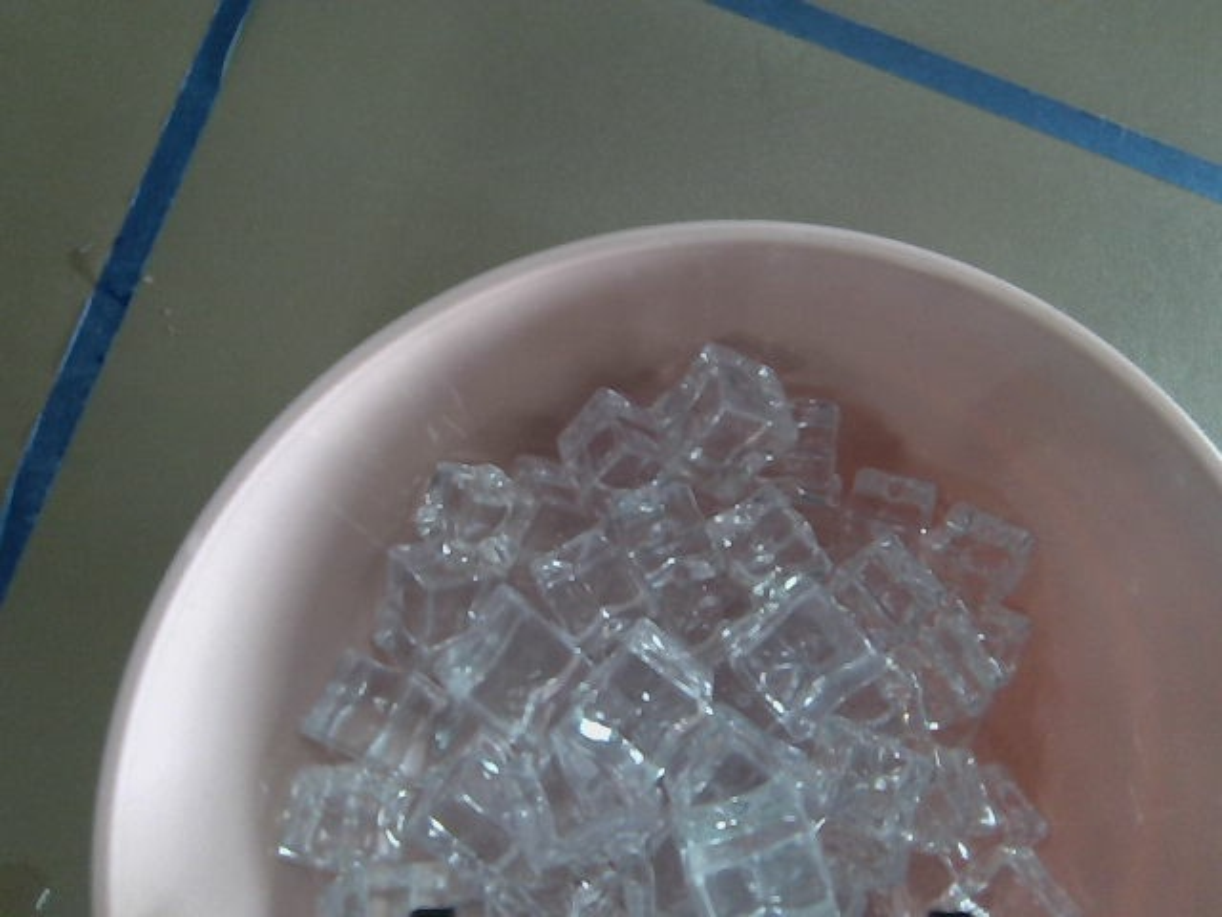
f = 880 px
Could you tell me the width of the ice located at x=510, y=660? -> 0.022m
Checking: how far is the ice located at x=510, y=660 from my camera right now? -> 0.188m
